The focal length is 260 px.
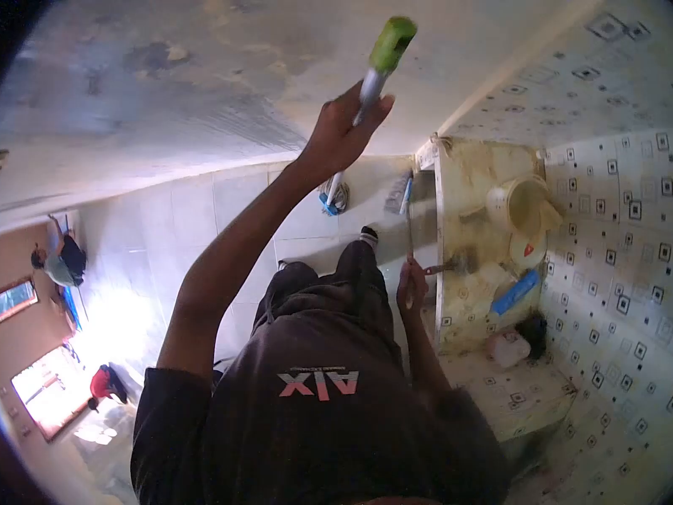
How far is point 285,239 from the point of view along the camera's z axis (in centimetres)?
151.8

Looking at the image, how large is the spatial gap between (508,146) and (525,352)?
75.8 cm

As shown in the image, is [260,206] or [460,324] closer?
[260,206]

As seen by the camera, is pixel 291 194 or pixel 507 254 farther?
pixel 507 254

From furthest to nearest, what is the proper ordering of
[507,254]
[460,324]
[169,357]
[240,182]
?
[240,182] > [460,324] > [507,254] > [169,357]

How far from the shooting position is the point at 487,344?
86.8 cm

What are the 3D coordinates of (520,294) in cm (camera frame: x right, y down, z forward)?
(71.6, 17.1, 81.2)

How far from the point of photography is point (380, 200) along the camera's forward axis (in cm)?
142.5

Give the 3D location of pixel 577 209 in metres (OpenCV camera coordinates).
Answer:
(0.766, -0.137, 0.544)

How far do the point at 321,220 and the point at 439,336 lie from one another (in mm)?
894

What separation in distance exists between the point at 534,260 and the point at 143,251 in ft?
9.465

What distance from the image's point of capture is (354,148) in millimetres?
269

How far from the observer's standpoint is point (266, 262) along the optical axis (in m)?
1.572

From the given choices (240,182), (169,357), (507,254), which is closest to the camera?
(169,357)

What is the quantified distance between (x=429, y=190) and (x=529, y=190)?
0.659 m

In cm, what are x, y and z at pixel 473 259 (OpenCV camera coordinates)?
(48.7, 2.8, 82.6)

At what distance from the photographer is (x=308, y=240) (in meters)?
1.534

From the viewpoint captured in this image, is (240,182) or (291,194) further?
(240,182)

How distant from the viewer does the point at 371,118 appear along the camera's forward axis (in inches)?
9.92

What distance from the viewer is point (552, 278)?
2.361 ft

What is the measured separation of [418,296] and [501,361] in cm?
55.7

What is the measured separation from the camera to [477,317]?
34.47 inches

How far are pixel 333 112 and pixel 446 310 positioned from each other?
85.3 centimetres
